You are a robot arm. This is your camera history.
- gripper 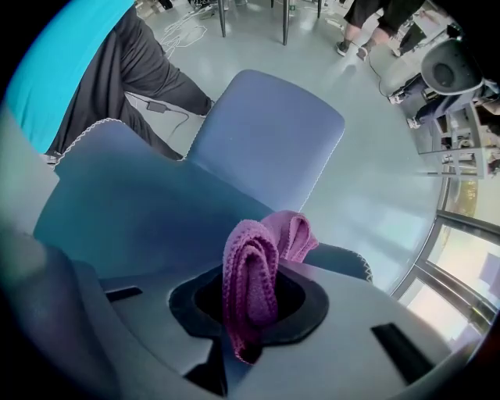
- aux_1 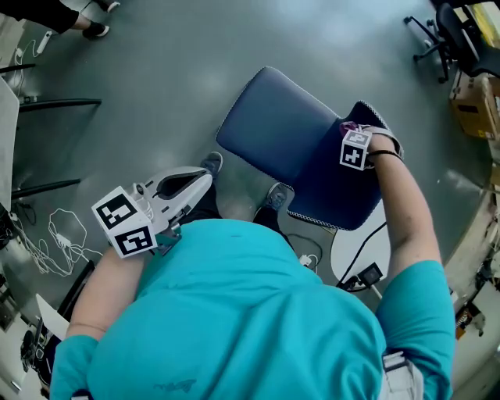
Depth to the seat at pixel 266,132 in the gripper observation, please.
Around 0.295 m
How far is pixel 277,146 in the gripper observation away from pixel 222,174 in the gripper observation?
Around 0.170 m
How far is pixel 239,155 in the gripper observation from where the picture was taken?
Around 0.308 m
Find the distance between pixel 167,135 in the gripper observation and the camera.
Around 0.742 m
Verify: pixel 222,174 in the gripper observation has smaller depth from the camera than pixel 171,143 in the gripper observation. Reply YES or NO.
YES
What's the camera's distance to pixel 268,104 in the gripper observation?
Around 0.283 m
